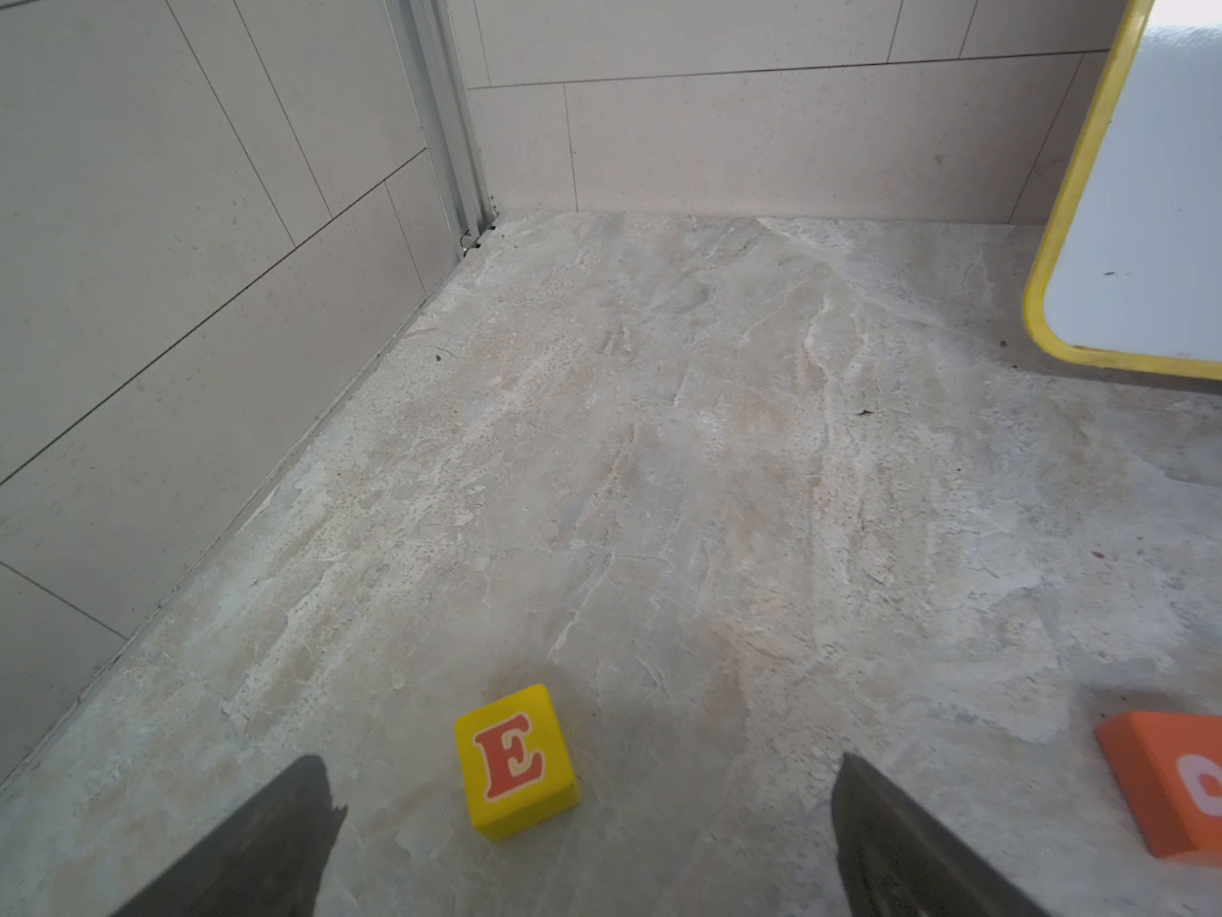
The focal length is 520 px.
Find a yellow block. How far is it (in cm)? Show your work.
Pixel: (513, 751)
Endpoints: (464, 780), (565, 746)
Size in pixels = sqrt((565 - 464)^2 + (780 - 746)^2) = 107 px
Real size: about 2.8 cm
Depth = focal length * real size / size in pixels = 520 * 2.8 / 107 = 13.6 cm
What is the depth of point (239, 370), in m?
0.29
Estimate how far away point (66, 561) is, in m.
0.23
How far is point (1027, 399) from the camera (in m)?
0.22
